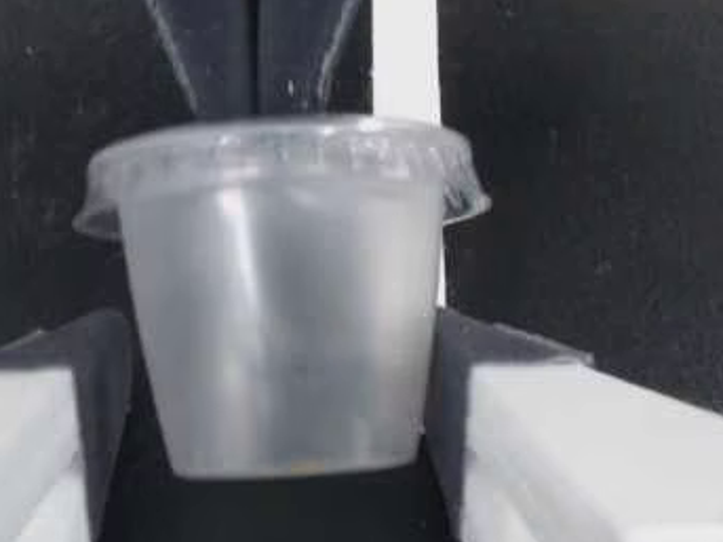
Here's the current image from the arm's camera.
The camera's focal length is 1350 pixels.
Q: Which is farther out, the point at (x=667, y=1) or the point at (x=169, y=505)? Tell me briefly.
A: Looks like the point at (x=667, y=1).
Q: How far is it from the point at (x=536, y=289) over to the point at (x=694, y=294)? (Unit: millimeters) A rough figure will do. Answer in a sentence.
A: It comes to 20 millimetres.
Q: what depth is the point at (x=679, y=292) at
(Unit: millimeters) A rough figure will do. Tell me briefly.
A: About 171 millimetres.
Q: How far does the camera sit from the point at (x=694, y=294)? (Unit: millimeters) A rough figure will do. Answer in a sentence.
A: Its depth is about 171 millimetres.
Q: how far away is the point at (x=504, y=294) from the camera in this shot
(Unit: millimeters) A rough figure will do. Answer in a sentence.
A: The depth is 170 millimetres.
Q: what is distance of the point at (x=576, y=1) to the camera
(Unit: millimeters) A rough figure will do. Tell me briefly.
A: Close to 190 millimetres.
